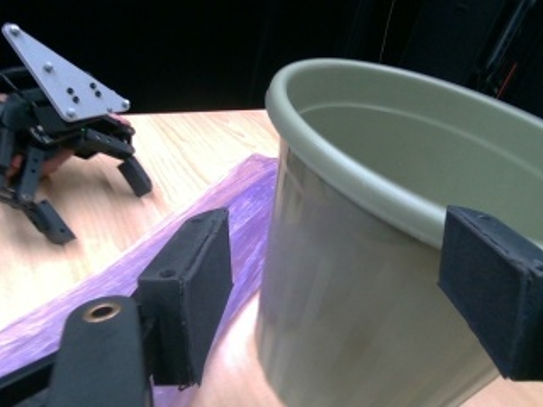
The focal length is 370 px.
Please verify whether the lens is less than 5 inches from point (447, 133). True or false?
False.
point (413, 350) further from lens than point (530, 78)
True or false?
False.
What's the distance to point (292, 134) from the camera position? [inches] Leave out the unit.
6.1
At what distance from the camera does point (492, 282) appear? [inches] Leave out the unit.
2.8
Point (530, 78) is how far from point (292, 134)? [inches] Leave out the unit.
79.2
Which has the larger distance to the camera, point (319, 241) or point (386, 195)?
point (319, 241)
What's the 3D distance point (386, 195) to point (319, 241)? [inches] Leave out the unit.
1.9
